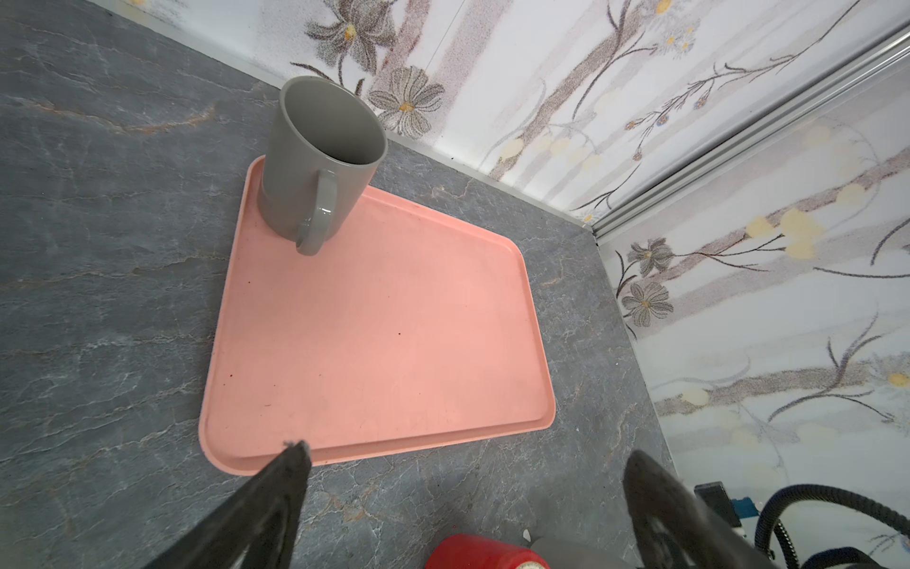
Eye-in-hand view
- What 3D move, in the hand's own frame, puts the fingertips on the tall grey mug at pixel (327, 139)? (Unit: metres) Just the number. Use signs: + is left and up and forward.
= [0.121, 0.067, 0.248]
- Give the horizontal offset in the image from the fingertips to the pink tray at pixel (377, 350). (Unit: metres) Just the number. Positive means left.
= 0.083
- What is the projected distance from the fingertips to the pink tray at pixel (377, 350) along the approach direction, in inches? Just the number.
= 7.5
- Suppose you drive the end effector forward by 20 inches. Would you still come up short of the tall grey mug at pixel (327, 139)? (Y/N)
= N
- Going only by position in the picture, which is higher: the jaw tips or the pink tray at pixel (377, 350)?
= the pink tray at pixel (377, 350)
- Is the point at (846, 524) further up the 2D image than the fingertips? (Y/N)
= N
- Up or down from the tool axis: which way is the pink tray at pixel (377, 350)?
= down
